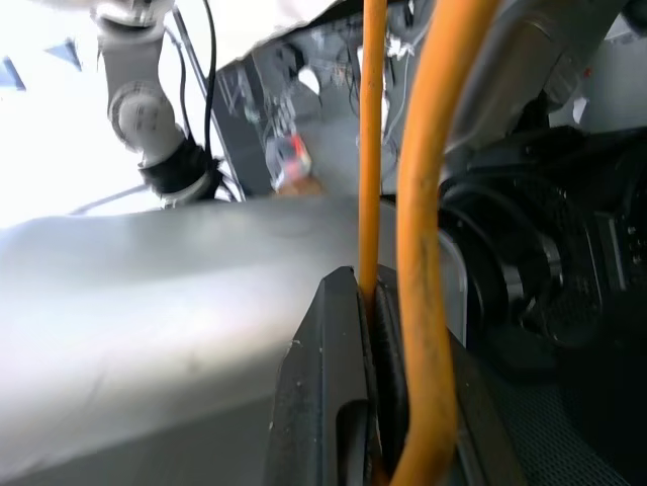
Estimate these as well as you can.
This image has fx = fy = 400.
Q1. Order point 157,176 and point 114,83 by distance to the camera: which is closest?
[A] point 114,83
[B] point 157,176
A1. [A]

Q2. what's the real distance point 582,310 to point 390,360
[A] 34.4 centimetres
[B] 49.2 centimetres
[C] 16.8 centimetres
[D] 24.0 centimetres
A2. [C]

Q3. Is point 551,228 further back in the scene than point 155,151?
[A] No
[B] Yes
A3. [A]

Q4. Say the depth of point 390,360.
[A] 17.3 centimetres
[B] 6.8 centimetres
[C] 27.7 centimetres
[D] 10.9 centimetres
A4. [B]

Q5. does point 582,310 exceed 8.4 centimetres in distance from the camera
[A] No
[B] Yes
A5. [B]

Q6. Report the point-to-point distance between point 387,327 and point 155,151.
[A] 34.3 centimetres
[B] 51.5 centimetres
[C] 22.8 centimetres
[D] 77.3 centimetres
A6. [A]

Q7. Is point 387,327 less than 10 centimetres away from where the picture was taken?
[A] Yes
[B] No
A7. [A]

